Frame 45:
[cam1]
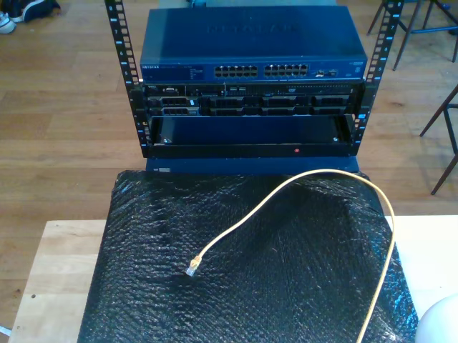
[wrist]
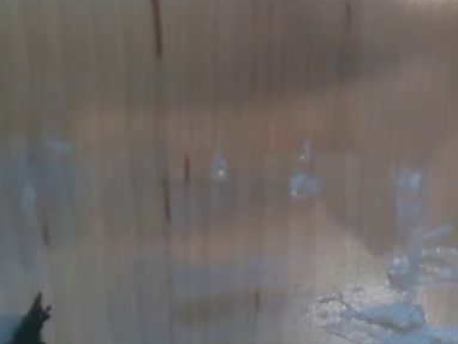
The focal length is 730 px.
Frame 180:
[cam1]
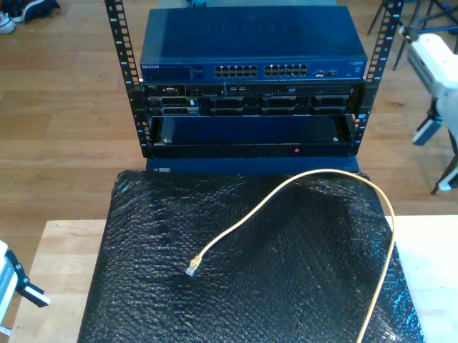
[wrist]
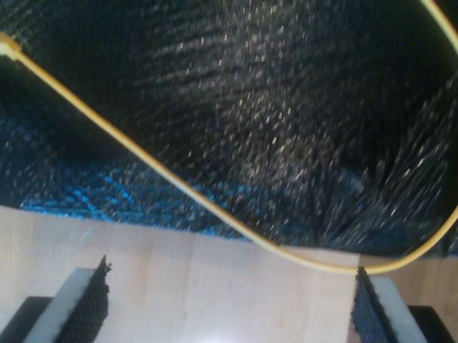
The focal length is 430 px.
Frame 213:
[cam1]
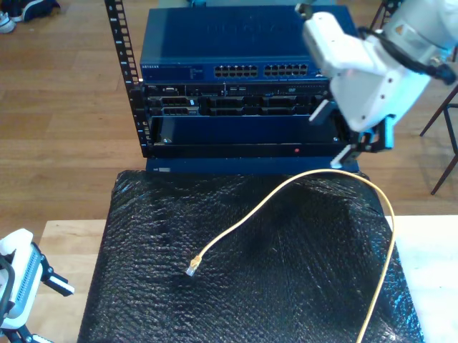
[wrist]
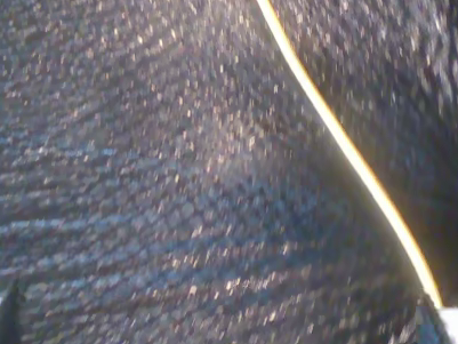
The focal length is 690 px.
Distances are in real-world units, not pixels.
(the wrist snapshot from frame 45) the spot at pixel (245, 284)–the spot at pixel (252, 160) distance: 1.1 inches
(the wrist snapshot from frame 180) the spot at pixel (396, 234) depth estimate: 15.5 inches
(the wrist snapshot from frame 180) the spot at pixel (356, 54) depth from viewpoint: 15.4 inches
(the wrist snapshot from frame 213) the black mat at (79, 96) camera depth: 15.6 inches
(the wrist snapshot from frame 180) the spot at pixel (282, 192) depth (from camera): 15.3 inches
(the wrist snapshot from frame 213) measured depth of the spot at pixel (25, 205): 15.4 inches
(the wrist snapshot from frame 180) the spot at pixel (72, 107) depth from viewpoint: 15.2 inches
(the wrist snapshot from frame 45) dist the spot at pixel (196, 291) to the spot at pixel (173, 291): 0.2 inches
